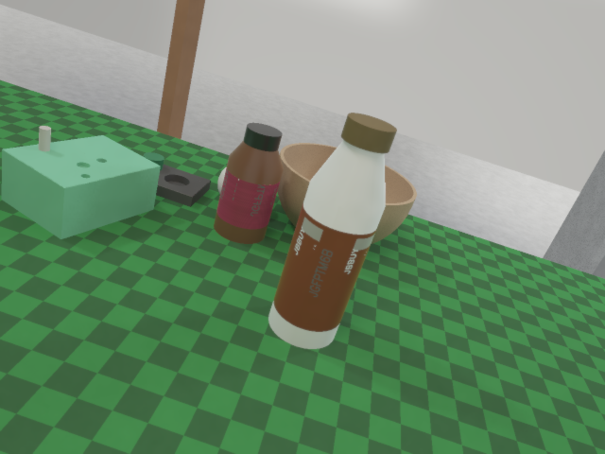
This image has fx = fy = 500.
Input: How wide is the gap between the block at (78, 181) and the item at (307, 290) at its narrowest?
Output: 151mm
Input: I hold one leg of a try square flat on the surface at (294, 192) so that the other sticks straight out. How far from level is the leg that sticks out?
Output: 8 deg
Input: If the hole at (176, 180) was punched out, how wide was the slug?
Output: 24mm
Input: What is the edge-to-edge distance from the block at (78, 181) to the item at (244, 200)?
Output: 54mm
